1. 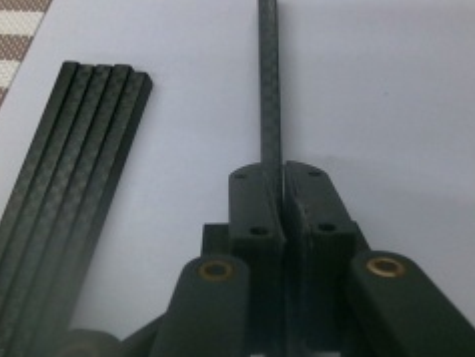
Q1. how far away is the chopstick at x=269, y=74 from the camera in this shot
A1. 13.0 centimeters

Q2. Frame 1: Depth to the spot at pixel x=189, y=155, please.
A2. 12.7 centimeters

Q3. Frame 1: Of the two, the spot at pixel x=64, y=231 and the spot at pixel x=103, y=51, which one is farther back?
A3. The spot at pixel x=103, y=51

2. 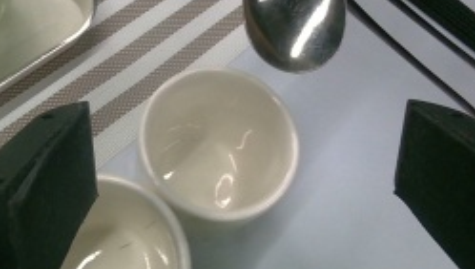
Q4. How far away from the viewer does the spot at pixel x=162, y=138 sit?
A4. 19.7 centimeters

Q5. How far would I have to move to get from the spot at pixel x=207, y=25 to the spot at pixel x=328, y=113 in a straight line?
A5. 9.4 centimeters

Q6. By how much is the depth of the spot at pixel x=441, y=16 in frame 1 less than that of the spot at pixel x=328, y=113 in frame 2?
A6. 12.8 centimeters

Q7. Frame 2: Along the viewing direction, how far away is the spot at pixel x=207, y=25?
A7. 26.0 centimeters

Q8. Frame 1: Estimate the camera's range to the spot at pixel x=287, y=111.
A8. 12.7 centimeters

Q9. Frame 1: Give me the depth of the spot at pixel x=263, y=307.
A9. 7.9 centimeters

